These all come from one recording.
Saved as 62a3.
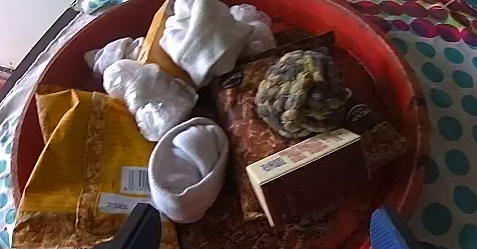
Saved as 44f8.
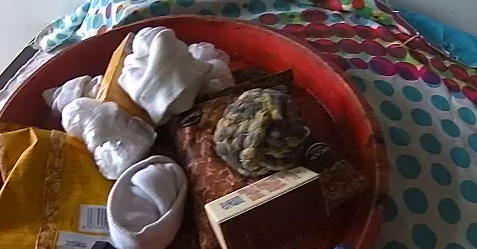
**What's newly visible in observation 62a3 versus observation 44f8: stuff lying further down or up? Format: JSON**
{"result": "down"}

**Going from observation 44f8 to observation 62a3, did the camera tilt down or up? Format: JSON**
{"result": "down"}

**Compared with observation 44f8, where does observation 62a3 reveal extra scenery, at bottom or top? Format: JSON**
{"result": "bottom"}

